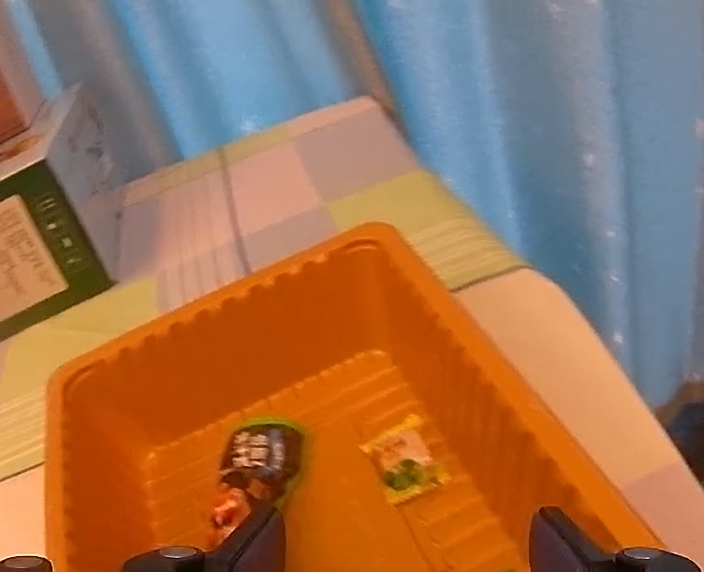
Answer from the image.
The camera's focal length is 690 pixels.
### camera to the point at x=143, y=33 distance pls
Report lengths in metres. Tell me briefly.
Roughly 0.745 m from the viewpoint.

### From where this photo was taken, how far away is the point at x=265, y=174? Report lengths in metres. Tell me briefly.
Roughly 0.652 m.

### What distance is the point at x=460, y=429 from the camera at? Report lengths in metres. Tell me briefly.
Close to 0.313 m.

### Can you tell how far the point at x=290, y=270 is from the camera? Report lengths in metres. Tell me briefly.
Its depth is about 0.386 m.

### How far from the point at x=143, y=33 is the point at x=265, y=174? Report lengths in metres. Tell me briefly.
Somewhere around 0.262 m.

### Which lies at a shorter distance from the camera: the point at x=668, y=208 or the point at x=551, y=373? Tell me briefly.
That would be the point at x=551, y=373.

### How much distance separates the camera from the point at x=612, y=428? Report lengths in metres. Tell me briefly.
Maybe 0.312 m.

